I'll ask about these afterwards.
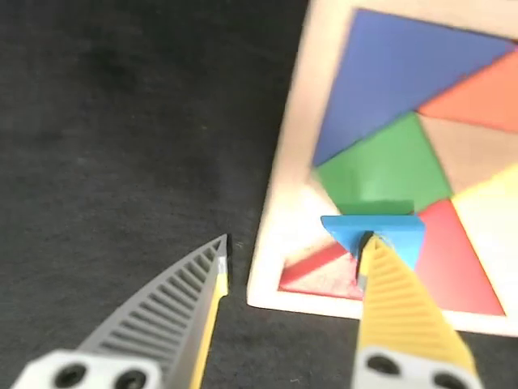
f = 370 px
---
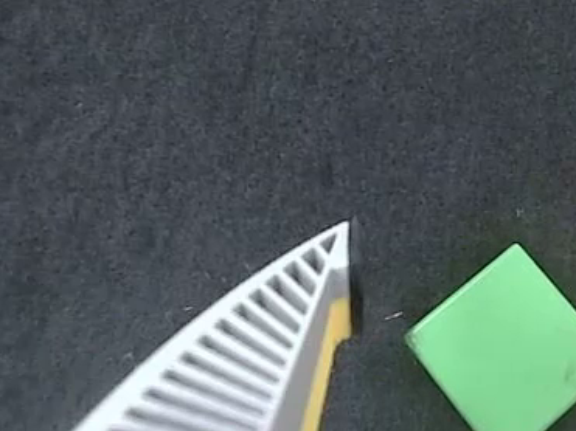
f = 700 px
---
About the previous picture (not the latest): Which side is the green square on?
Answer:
right
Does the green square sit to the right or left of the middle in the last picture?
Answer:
right
